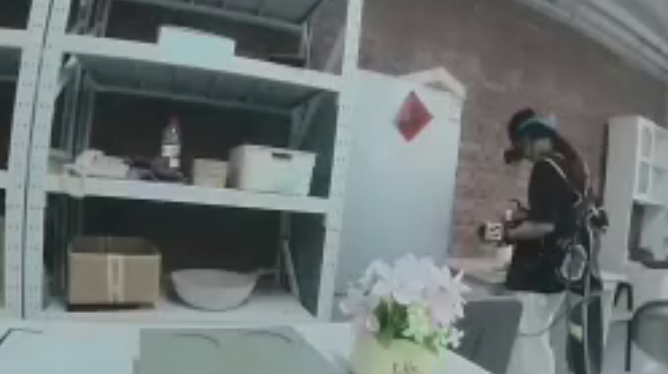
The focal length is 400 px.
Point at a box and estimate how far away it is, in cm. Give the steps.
Location: (106, 270)
Edges: (68, 271), (160, 271)
Apparent size = 160 - 68 = 92 px
True size: about 27.6 cm
Distance = focal length * true size / apparent size = 400 * 27.6 / 92 = 120.0 cm
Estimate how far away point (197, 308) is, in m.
1.34
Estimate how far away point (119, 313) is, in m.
1.19
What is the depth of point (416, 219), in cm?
154.3
